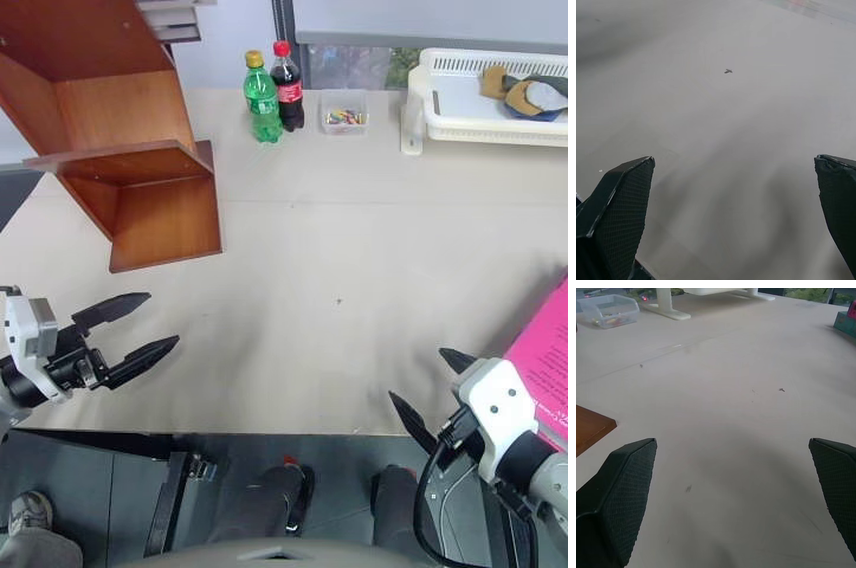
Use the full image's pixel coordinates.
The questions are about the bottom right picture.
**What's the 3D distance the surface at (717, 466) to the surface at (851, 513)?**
127 millimetres

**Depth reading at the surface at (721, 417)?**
248 millimetres

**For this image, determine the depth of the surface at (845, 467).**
77 millimetres

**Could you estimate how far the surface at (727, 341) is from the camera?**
433 millimetres

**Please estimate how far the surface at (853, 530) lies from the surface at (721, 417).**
186 millimetres

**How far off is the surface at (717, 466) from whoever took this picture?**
193 millimetres

